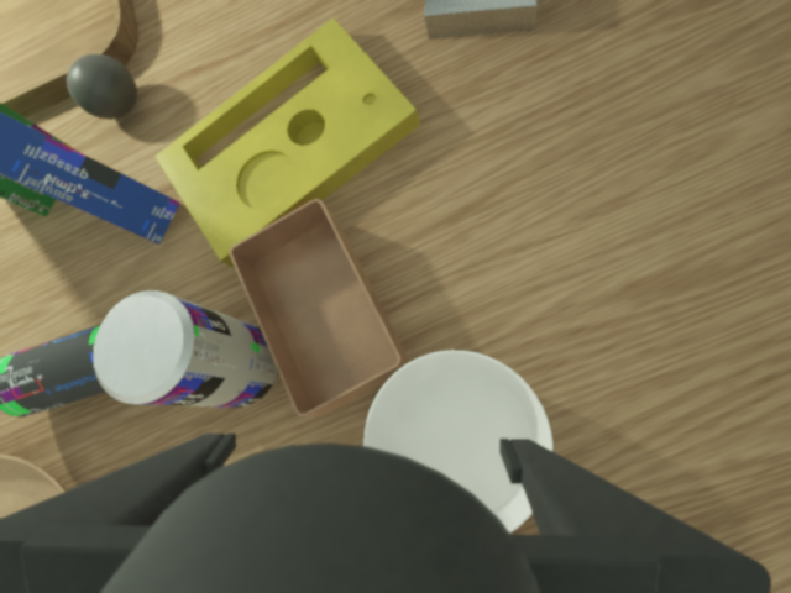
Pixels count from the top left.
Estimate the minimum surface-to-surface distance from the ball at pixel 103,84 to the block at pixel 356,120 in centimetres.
6.7

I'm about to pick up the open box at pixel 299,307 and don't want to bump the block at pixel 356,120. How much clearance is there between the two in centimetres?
0.7

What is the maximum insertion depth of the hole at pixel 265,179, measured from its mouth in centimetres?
0.5

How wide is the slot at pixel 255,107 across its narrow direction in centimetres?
3.2

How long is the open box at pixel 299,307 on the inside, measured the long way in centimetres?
14.0

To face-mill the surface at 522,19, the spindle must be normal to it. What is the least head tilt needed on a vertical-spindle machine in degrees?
90

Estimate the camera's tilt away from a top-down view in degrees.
18

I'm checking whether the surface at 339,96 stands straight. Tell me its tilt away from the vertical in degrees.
90

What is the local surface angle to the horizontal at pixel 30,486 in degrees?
15

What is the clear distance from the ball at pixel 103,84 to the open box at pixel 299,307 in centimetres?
20.1

